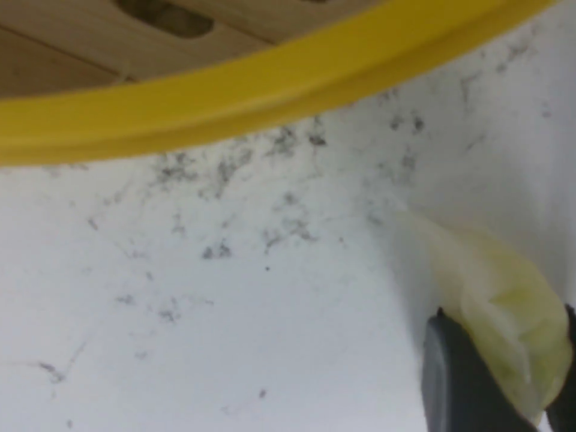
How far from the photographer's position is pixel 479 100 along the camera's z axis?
0.384 ft

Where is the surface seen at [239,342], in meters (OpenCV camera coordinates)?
(-0.012, 0.031, 0.131)

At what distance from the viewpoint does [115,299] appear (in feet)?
0.430

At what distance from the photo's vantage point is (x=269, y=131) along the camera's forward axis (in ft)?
0.395

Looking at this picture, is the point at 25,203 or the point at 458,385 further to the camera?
the point at 25,203

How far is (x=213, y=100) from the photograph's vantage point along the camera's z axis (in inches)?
2.10

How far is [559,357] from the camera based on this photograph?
0.100 m

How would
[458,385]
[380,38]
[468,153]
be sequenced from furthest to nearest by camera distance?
[468,153], [458,385], [380,38]

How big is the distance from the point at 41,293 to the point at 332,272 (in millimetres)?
70

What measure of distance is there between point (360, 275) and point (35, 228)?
0.077 meters

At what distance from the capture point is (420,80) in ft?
0.383

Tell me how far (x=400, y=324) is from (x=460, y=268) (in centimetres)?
2.1

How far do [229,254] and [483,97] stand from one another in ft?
0.217

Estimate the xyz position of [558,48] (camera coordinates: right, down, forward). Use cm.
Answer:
(5.6, -3.5, 11.4)

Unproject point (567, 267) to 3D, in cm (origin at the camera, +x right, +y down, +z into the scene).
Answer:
(6.4, 1.2, 12.3)

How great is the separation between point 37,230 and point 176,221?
0.033 m

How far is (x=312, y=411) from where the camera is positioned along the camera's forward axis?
5.28 inches

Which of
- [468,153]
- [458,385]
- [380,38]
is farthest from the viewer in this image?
[468,153]

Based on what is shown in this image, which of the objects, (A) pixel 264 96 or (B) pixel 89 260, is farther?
(B) pixel 89 260

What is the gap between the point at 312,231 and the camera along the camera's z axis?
0.125 meters

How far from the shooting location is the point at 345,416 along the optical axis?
0.439 feet

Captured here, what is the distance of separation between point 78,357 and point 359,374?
0.227ft
